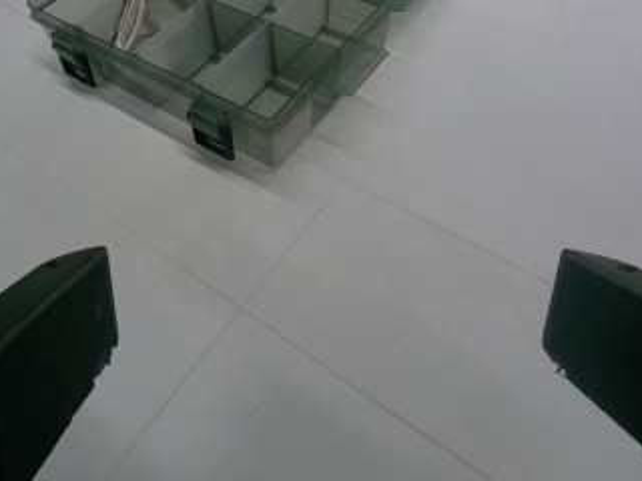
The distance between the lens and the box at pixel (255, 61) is 255 mm.
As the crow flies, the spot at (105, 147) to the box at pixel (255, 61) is 106 mm.
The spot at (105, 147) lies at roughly 258 mm from the camera.
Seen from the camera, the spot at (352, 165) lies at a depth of 251 mm.
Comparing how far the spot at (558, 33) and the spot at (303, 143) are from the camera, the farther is the spot at (558, 33).
